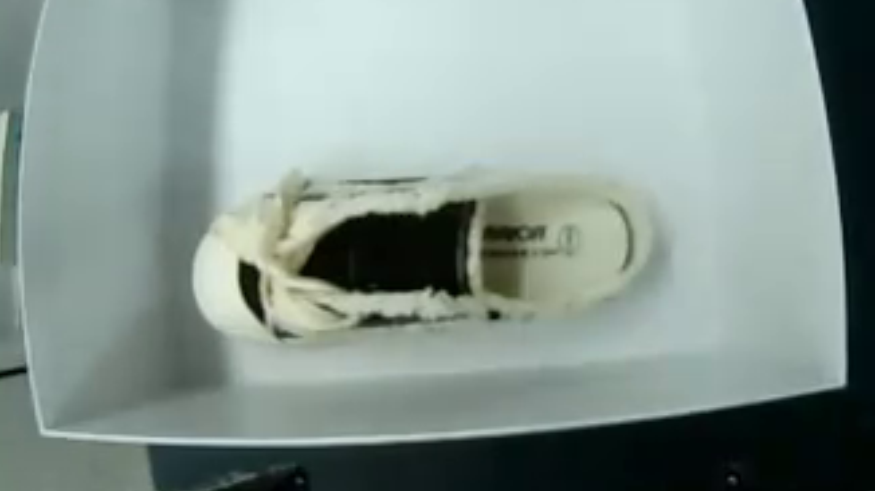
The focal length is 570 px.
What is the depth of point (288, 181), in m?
0.280
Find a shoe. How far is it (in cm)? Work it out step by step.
Location: (320, 258)
Edge pixels: (421, 179), (423, 324)
Span in the image = √((423 - 421)² + (324 - 179)²) = 145 px
True span ≈ 6.6 cm
Distance from the camera = focal length · true span / span in the image = 570 · 6.6 / 145 = 25.9 cm
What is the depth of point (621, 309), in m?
0.342
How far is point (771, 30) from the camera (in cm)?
23.1
